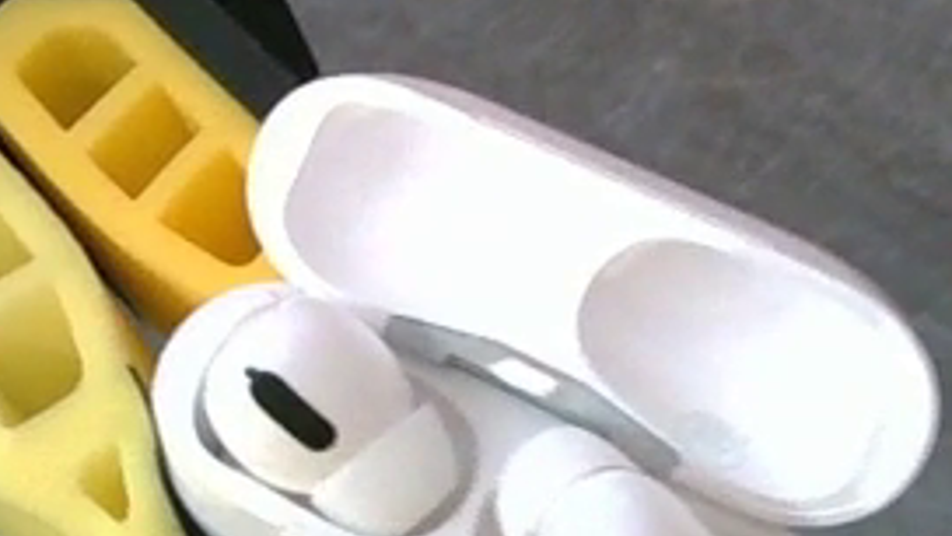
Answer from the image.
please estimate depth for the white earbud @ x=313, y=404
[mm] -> 107 mm
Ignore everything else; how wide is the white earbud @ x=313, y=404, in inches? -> 0.6 in
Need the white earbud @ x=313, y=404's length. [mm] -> 22 mm
